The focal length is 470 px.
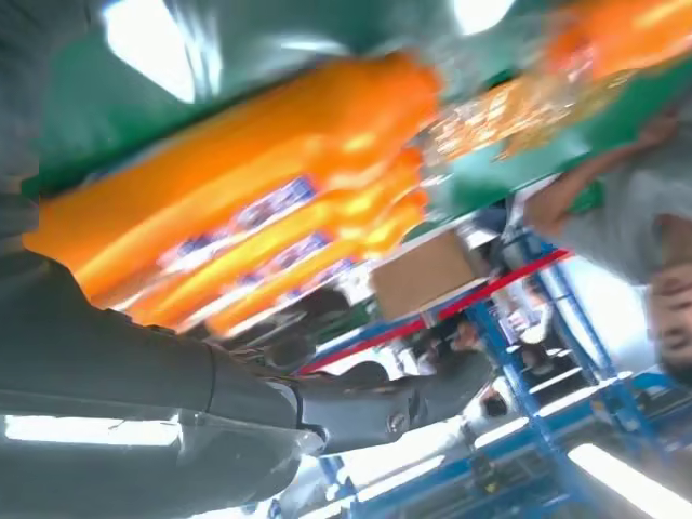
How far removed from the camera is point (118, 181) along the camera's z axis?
0.876 ft

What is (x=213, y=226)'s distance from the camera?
0.899ft

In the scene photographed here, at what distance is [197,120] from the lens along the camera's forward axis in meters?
0.28

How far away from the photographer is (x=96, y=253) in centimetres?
26.2

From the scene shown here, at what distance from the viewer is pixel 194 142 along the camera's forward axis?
10.35 inches

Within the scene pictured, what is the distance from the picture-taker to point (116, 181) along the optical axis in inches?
10.53

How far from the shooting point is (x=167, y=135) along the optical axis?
28.0 cm
